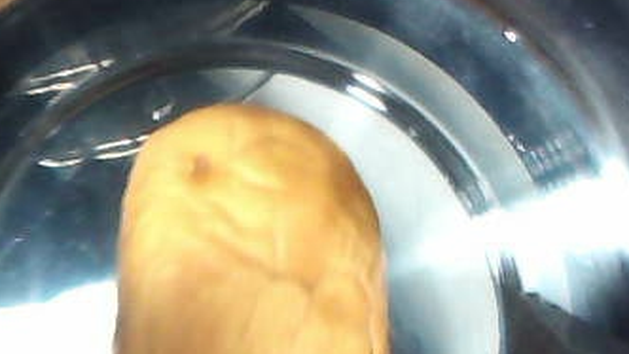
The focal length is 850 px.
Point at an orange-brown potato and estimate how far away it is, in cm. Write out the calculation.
Pixel: (247, 347)
Edge pixels: (112, 339), (389, 339)
Span in pixels = 389 - 112 = 277 px
Physical span ≈ 4.7 cm
Distance = focal length × physical span / span in pixels = 850 × 4.7 / 277 = 14.4 cm
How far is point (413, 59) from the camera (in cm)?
20.0
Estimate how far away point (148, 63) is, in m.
0.209
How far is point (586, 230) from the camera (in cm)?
18.4
